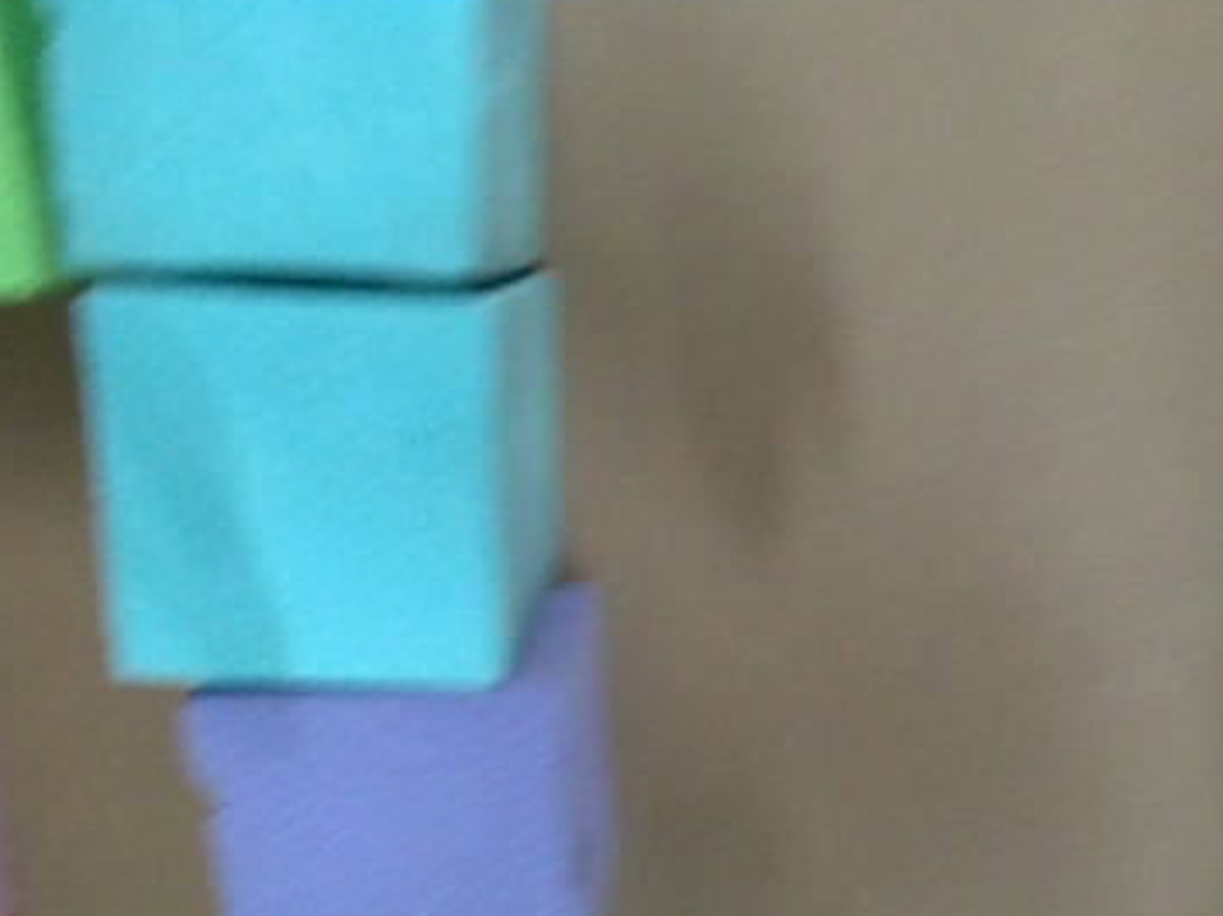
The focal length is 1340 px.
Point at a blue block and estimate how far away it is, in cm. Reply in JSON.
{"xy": [329, 463], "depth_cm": 19.5}
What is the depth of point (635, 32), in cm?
23.5
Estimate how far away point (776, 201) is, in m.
0.244
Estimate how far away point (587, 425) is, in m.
0.255
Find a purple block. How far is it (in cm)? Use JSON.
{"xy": [415, 841], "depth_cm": 21.7}
